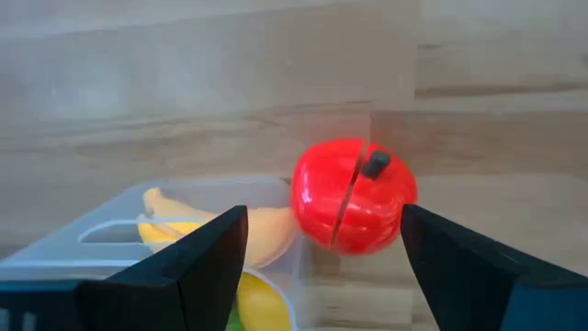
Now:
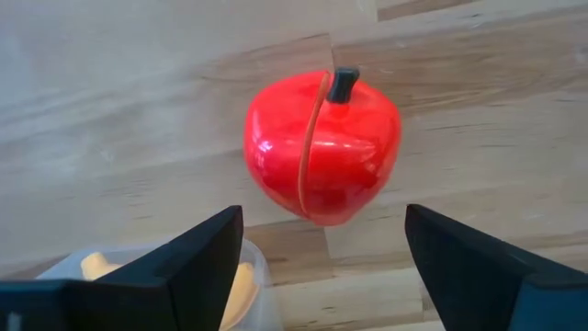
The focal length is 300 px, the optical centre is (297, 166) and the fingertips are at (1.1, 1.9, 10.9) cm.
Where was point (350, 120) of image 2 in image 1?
[377, 194]
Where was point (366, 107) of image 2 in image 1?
[390, 182]
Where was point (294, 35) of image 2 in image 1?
[342, 98]
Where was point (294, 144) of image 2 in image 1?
[332, 202]
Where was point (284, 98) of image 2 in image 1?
[328, 164]
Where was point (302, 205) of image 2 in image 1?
[333, 246]
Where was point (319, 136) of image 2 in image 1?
[352, 201]
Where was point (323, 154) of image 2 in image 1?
[355, 215]
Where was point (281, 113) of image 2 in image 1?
[324, 176]
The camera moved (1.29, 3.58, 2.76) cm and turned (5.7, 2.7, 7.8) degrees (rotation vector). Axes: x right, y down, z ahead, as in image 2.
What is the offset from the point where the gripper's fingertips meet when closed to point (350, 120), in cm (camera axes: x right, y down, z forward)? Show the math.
Match in image 1: (377, 194)
Lens distortion: small
With the camera's turn undone = (377, 194) rotated by (-5.7, -2.7, -7.8) degrees = (368, 214)
Shift in y = 214 − 120 = 94 px
Pixels from centre = 214 − 166 = 48 px
Depth = (focal length × move down − pixels from centre × move ahead) ÷ shift = (300 × 3.58 − 48 × 2.76) ÷ 94 = (1074 − 132.48) ÷ 94 = 941.52 ÷ 94 = 10.0 cm
Right of the camera = (x − centre x) × depth ÷ focal length = (350 − 297) × 10.0 ÷ 300 = 1.8 cm
Down from the camera = (y − centre y) × depth ÷ focal length = (120 − 166) × 10.0 ÷ 300 = -1.5 cm
From the fingertips = (right, down, depth) − fingertips = (1.8, -1.5, 10.0) − (1.1, 1.9, 10.9) = (0.7, -3.4, -0.9) cm
Between the fingers? no
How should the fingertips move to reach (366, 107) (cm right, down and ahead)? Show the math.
Match in image 1: (390, 182)
Lens distortion: small
With the camera's turn undone = (390, 182) rotated by (-5.7, -2.7, -7.8) degrees = (379, 200)
Shift in y = 200 − 107 = 93 px
Pixels from centre = 200 − 166 = 34 px
Depth = (focal length × move down − pixels from centre × move ahead) ÷ shift = (300 × 3.58 − 34 × 2.76) ÷ 93 = (1074 − 93.84) ÷ 93 = 980.16 ÷ 93 = 10.5 cm
Right of the camera = (x − centre x) × depth ÷ focal length = (366 − 297) × 10.5 ÷ 300 = 2.4 cm
Down from the camera = (y − centre y) × depth ÷ focal length = (107 − 166) × 10.5 ÷ 300 = -2.1 cm
From the fingertips = (right, down, depth) − fingertips = (2.4, -2.1, 10.5) − (1.1, 1.9, 10.9) = (1.3, -4.0, -0.4) cm
Between the fingers? no
